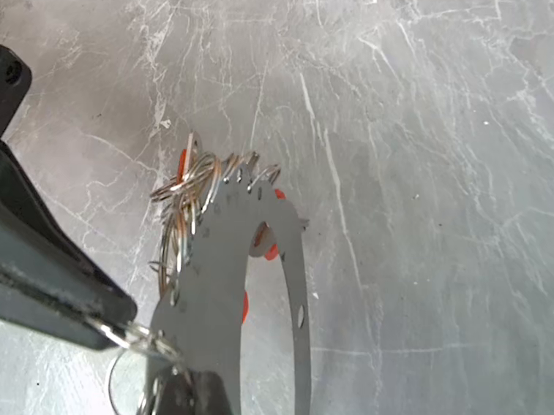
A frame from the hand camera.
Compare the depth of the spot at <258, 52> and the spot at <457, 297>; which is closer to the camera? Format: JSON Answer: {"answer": "spot at <457, 297>"}
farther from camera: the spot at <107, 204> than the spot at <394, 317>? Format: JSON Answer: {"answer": true}
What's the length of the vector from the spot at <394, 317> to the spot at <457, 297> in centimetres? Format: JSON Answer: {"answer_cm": 2.9}
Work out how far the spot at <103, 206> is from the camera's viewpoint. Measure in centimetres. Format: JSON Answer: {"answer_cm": 30.1}
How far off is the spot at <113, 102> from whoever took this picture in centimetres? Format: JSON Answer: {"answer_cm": 32.6}
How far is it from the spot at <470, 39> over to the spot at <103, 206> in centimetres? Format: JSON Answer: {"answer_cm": 23.7}
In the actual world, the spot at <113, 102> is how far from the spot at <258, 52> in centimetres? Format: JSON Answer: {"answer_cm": 10.6}
